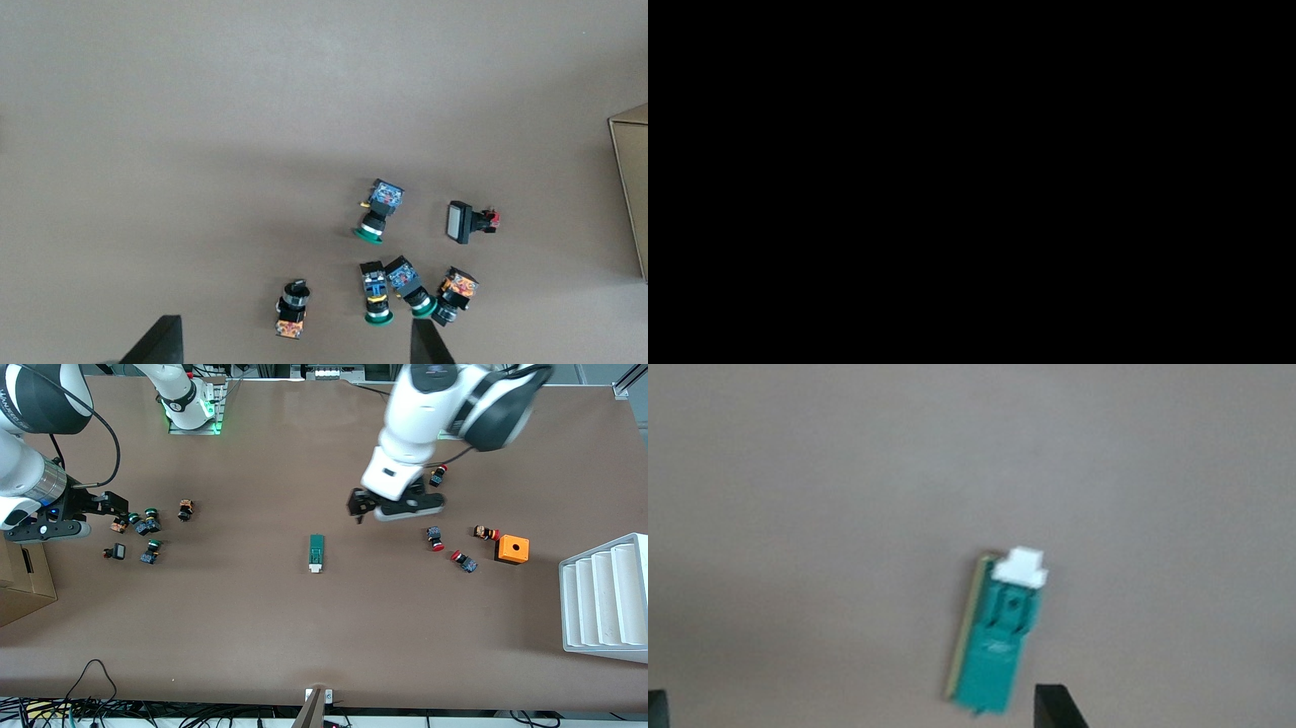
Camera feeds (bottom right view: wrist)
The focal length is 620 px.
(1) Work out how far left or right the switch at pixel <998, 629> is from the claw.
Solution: Right: 92 mm.
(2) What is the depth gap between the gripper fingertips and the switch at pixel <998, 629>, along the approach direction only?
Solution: Around 314 mm.
